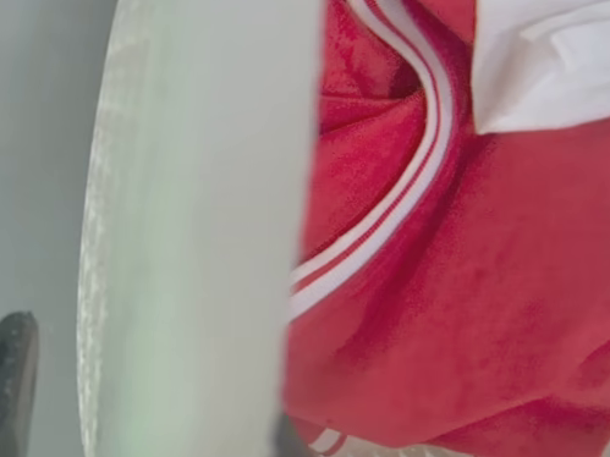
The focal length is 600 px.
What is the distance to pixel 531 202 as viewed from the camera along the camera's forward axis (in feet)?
0.712

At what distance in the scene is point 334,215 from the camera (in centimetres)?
21.1

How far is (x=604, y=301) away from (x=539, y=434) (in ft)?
0.187

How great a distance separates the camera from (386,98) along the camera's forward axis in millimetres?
211

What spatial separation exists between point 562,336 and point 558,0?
100mm

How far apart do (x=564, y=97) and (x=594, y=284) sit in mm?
58

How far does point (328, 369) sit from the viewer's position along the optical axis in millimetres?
222

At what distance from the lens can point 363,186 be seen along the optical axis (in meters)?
0.211

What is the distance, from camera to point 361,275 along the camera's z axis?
0.219 meters

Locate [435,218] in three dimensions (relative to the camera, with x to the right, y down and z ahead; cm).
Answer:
(4.2, -0.3, 22.2)

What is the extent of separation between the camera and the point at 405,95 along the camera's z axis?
0.212 meters

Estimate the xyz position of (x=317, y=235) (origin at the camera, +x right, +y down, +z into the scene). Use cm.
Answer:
(0.4, 0.2, 21.0)

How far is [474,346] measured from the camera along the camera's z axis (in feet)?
0.704

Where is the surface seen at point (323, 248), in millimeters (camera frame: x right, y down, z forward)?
(6, 7, 213)

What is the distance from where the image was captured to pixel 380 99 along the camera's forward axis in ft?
0.688
